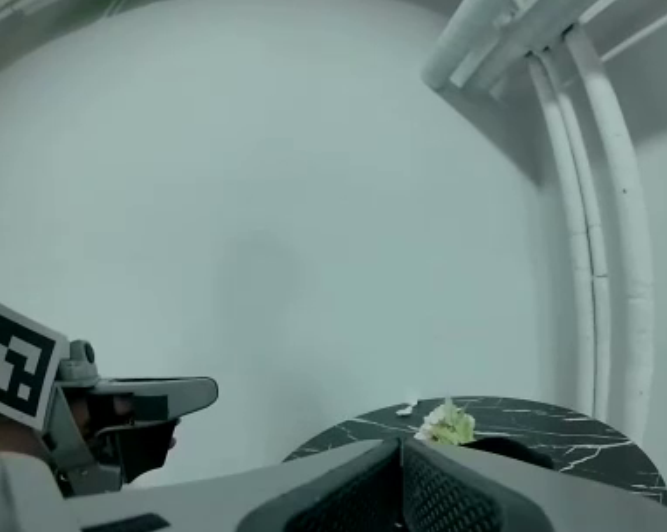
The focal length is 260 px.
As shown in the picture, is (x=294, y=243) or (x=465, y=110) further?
(x=465, y=110)

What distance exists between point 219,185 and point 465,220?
0.857 m

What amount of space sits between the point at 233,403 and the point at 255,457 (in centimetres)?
18.8

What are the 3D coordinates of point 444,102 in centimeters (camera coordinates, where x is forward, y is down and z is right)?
(101.3, -72.9, 43.2)

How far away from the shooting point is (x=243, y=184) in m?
0.864

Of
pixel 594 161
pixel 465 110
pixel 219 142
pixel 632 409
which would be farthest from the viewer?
pixel 465 110

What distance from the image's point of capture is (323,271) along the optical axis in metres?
0.837

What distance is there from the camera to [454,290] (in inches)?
34.04

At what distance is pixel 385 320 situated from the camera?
827 mm

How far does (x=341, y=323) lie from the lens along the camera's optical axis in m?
0.813

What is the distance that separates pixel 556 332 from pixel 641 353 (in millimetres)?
492

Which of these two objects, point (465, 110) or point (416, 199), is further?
point (465, 110)

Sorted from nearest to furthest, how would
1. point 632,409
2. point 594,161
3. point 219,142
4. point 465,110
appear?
point 632,409 < point 594,161 < point 219,142 < point 465,110

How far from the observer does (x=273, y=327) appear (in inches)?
31.14

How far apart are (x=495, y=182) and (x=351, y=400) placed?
40.27 inches

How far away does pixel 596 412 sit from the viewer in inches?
18.96

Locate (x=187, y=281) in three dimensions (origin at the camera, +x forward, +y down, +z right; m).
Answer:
(0.792, 0.035, -0.441)

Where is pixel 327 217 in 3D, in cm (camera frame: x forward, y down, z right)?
(86.9, -15.7, -2.1)

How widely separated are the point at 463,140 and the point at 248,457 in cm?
140.9

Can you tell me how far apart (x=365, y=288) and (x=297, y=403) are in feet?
1.377

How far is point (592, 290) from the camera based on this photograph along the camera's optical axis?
0.561 metres

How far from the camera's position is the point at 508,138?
1.015m

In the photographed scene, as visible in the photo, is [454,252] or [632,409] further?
[454,252]
